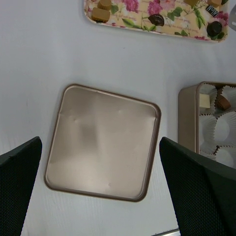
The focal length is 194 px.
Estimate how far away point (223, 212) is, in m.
0.07
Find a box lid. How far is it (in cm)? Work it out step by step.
Location: (103, 142)
Edge pixels: (93, 196), (114, 93)
Apparent span = √((114 − 93)² + (196 − 93)²) = 105 px
Physical span ≈ 18.9 cm
Depth = focal length × physical span / apparent span = 194 × 18.9 / 105 = 34.9 cm
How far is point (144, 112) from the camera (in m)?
0.36
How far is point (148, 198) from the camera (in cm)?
36.3
